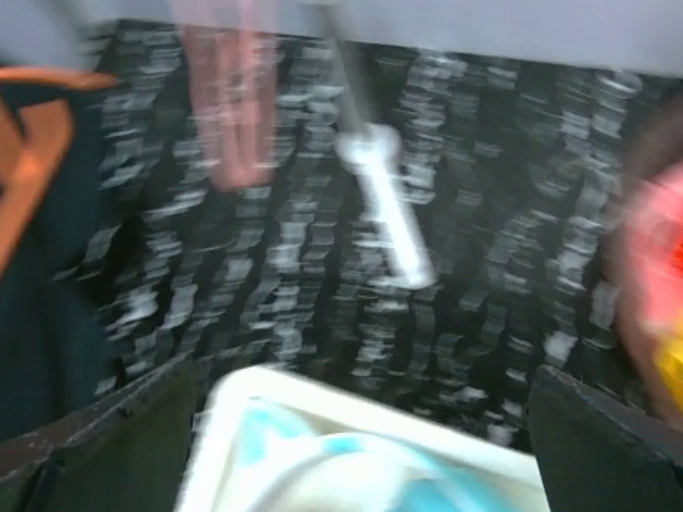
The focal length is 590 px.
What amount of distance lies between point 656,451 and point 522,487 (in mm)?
245

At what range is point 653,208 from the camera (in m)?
0.540

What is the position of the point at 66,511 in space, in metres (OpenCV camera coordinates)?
(-0.041, 0.038, 0.086)

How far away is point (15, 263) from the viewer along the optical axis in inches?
25.80

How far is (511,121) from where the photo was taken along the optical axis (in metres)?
0.698

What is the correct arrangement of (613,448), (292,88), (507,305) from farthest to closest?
(292,88) > (507,305) > (613,448)

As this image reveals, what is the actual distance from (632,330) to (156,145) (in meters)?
0.627

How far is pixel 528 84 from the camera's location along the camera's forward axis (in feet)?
2.337

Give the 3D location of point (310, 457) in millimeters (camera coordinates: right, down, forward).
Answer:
(-18, 118, 335)

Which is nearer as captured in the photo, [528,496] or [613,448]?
[613,448]

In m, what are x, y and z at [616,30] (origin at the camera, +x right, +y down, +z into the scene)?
(0.303, -0.248, 0.649)

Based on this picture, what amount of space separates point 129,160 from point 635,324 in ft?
2.136

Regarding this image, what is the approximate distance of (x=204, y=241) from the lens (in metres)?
0.731

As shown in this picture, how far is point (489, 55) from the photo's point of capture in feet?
2.426

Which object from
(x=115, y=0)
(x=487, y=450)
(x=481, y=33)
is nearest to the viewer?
(x=487, y=450)

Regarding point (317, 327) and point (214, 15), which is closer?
point (317, 327)

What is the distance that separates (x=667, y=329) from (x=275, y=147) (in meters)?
0.495

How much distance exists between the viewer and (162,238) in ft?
2.448

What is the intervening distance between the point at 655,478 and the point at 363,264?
592 millimetres

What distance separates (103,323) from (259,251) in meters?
0.211

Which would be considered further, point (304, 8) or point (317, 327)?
point (304, 8)

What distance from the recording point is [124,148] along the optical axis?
815 mm

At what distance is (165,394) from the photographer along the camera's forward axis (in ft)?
0.423
